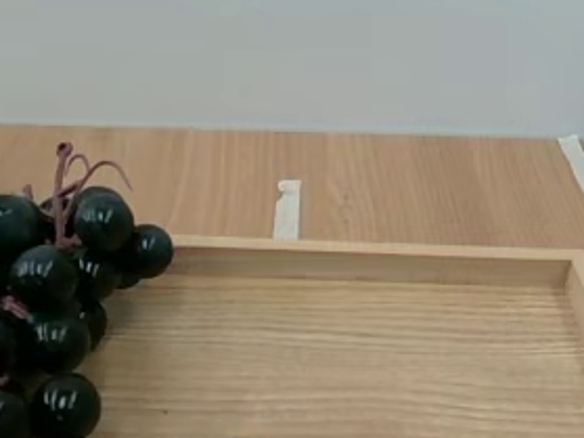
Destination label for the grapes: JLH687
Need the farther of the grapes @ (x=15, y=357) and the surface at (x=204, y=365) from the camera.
the surface at (x=204, y=365)
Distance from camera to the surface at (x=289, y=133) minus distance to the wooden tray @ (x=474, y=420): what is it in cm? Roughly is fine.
around 20cm
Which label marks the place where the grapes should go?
The grapes should go to the place labelled JLH687.
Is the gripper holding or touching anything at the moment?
No gripper fingers are visible in the photo, so nothing can be seen being held or touched by them.
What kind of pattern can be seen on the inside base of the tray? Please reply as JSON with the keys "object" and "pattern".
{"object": "tray", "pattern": "wood grain"}
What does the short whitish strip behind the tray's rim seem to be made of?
Some kind of tape
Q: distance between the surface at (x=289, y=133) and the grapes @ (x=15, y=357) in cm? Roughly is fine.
around 26cm
